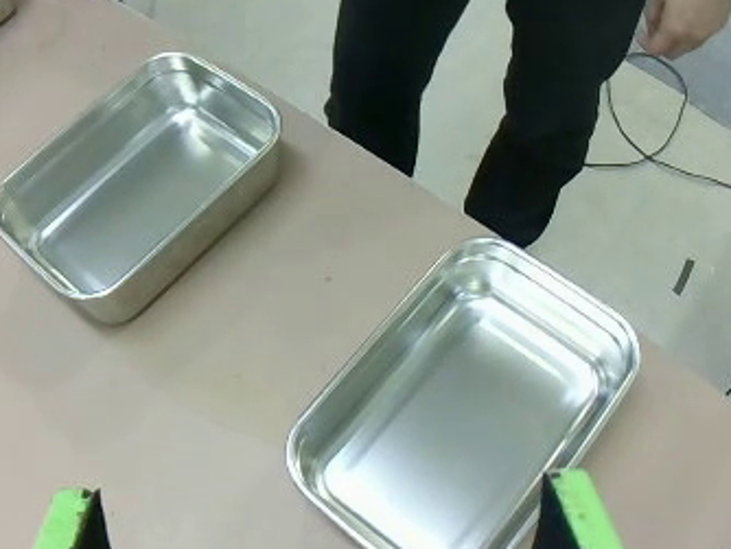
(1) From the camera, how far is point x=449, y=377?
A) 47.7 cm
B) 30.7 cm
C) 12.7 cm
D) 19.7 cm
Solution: A
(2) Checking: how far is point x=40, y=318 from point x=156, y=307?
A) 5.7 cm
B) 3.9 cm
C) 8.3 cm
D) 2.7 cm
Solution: C
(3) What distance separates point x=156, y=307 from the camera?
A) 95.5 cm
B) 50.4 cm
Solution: B
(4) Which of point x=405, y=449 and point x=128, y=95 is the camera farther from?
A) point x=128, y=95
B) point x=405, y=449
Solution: A
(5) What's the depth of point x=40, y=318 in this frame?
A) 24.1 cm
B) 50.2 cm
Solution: B
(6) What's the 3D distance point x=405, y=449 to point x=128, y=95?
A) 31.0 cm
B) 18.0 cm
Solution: A
